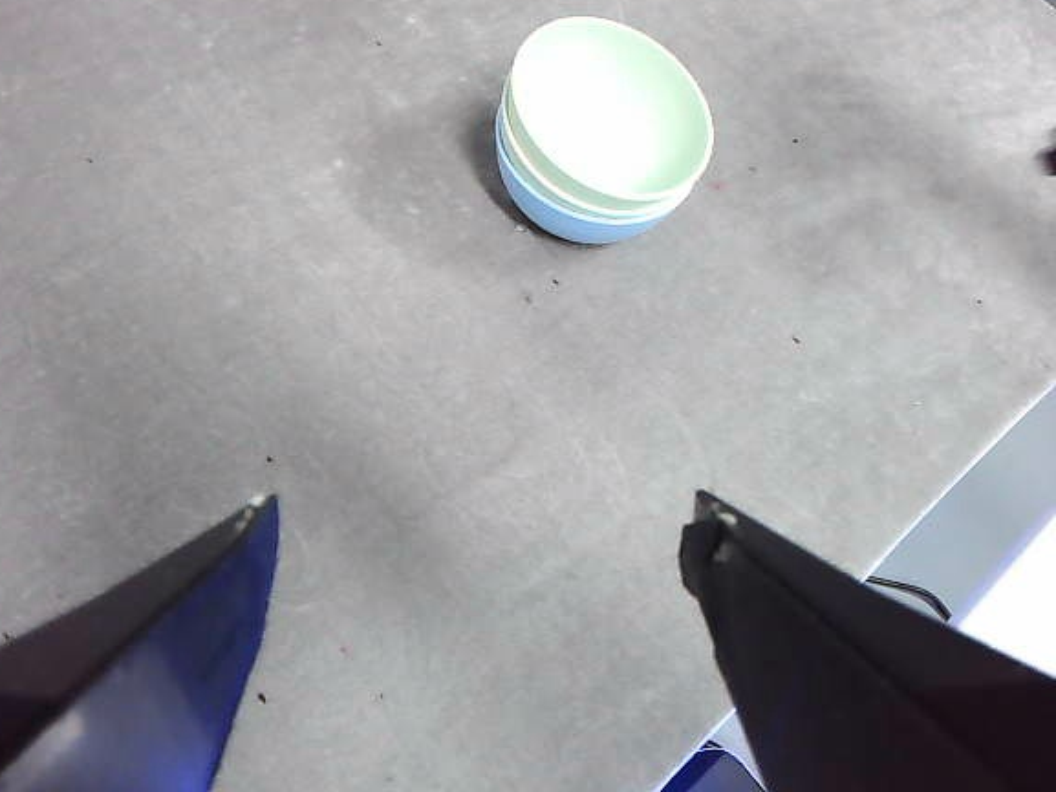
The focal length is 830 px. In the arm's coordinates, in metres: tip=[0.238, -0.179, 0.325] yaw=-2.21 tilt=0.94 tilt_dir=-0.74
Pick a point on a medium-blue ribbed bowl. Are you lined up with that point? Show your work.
Medium-blue ribbed bowl: at (533, 198)
Spot straight below the gripper: (397, 768)
Error right in the picture: about 0.069 m
Error up in the picture: about 0.330 m
Picture right, in the arm's axes = (cos(yaw), sin(yaw)) = (cos(-2.21), sin(-2.21)) = (-0.597, -0.803)
Picture up, in the arm's axes = (-sin(yaw), cos(yaw)) = (0.803, -0.597)
Move = error right * picture right + error up * picture up = 0.069 * (-0.597, -0.803) + 0.330 * (0.803, -0.597) = (0.224, -0.252) m
New position = tip + move = (0.238, -0.179) + (0.224, -0.252) = (0.462, -0.431) m
Distance to move = sqrt(0.224^2 + (-0.252)^2) = 0.337 m
Lined up (within 0.02 m)? 0.337 >= 0.02, so no
